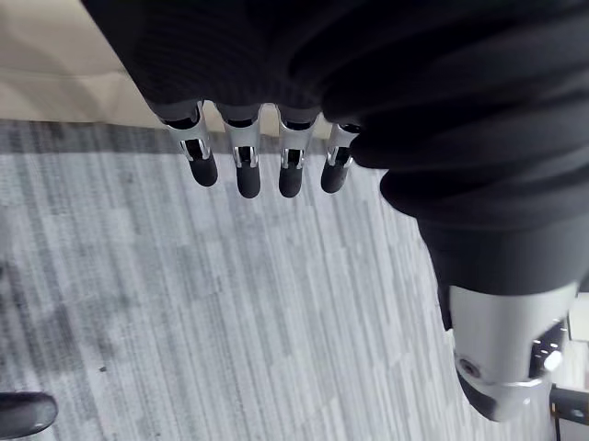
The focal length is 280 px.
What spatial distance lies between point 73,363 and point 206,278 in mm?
278

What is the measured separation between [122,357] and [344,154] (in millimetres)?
617

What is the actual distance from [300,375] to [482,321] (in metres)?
0.87

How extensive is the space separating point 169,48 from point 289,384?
0.90 metres

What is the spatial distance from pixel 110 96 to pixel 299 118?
45.1 cm

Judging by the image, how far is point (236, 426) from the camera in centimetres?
70.0

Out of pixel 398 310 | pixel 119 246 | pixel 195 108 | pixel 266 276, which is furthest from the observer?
pixel 398 310

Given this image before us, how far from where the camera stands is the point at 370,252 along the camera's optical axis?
110.3 cm

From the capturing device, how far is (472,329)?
84 millimetres

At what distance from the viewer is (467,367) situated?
100mm

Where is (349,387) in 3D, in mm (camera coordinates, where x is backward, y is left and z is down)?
(-981, -166, 557)

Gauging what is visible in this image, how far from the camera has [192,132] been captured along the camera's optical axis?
0.13 meters

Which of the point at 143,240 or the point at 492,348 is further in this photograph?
the point at 143,240

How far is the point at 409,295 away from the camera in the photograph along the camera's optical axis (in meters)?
1.30

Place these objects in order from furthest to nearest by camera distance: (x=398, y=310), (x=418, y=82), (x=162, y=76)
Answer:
(x=398, y=310)
(x=162, y=76)
(x=418, y=82)

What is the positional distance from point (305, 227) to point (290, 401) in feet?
1.70

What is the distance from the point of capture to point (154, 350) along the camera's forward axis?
1.923 ft

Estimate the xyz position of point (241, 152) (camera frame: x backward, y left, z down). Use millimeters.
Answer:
(-155, 34, -43)

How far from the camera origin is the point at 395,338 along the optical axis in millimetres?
1198

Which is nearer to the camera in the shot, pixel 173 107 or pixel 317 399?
pixel 173 107

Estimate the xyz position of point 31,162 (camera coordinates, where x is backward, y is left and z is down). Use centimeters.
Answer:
(-48.1, 47.1, -11.7)

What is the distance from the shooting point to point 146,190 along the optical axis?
0.60 metres

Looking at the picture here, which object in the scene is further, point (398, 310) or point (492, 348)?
point (398, 310)
